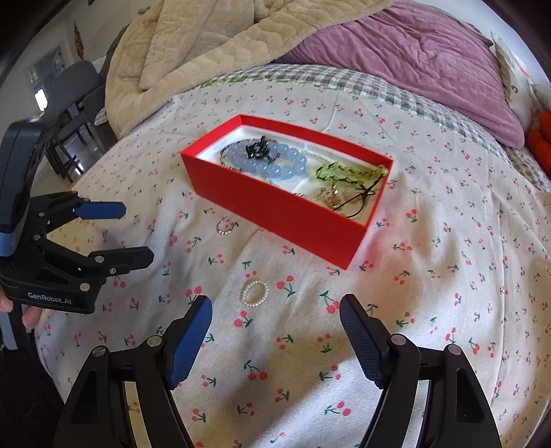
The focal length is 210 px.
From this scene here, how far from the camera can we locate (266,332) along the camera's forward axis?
5.58 inches

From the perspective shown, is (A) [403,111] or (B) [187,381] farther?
(A) [403,111]

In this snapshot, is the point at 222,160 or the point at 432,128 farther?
the point at 432,128

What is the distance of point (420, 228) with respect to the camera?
171 mm

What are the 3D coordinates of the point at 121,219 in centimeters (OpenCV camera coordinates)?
(-18.7, -2.7, 20.6)

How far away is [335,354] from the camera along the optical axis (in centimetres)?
12.3

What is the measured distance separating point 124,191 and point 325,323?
0.973 feet

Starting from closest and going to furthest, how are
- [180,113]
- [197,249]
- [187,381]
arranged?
[187,381]
[197,249]
[180,113]

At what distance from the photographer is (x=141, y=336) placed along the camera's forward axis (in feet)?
0.456

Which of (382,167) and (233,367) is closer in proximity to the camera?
(233,367)

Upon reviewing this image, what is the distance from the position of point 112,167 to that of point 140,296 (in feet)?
1.026

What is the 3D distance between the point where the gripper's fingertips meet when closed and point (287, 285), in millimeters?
30

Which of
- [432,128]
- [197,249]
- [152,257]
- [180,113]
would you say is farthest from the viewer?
[180,113]

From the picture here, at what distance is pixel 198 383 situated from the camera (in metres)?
0.120

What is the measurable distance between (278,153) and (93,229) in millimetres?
253

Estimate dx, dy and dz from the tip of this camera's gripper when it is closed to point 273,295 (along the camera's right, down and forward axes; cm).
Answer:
(-0.3, 0.3, 2.6)

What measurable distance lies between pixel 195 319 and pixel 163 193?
0.181 metres

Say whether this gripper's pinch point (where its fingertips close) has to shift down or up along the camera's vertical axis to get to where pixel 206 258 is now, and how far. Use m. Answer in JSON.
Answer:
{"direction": "up", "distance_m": 0.023}

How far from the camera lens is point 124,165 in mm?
290

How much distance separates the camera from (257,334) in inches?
5.57

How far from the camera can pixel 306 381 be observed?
0.112m

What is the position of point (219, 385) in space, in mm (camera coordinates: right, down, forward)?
(-40, 100, 120)

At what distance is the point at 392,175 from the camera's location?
0.213 m

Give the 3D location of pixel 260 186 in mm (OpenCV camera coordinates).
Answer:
(-11, -40, 147)

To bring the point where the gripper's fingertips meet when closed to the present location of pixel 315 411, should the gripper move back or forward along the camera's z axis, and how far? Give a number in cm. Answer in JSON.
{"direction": "back", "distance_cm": 3.0}

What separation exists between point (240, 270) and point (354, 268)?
93 millimetres

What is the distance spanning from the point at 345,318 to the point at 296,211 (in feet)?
0.256
